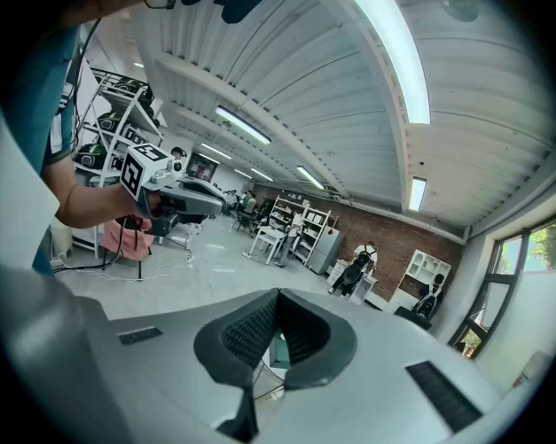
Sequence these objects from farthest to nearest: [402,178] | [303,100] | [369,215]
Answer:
[369,215]
[402,178]
[303,100]

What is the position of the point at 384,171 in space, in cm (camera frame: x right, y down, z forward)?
(200.7, -96.5, 202.0)

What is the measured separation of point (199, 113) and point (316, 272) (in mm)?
5440

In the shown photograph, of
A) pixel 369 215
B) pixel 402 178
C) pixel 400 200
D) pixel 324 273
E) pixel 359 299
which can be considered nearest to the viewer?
pixel 402 178

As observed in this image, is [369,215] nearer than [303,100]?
No

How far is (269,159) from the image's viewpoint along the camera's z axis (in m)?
4.164

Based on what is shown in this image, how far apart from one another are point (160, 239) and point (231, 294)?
4.946 ft

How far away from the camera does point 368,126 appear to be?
1.294m

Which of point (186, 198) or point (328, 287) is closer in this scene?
point (186, 198)

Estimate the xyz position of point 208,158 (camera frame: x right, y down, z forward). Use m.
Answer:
(-2.922, -2.687, 4.966)

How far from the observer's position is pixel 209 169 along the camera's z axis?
17.115 feet

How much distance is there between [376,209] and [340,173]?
4.646 feet

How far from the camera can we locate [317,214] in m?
4.480

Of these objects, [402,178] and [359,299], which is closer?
[402,178]

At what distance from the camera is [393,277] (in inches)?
103.10

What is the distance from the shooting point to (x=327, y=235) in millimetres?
3824

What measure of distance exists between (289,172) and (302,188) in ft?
2.802

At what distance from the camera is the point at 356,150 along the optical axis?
1919mm

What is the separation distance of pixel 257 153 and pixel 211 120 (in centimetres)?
165.7

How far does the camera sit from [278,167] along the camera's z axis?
4468 millimetres

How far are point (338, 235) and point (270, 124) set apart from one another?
3.254 metres

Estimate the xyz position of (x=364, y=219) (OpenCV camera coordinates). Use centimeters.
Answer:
(263.3, -8.4, 360.2)

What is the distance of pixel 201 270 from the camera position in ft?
6.063
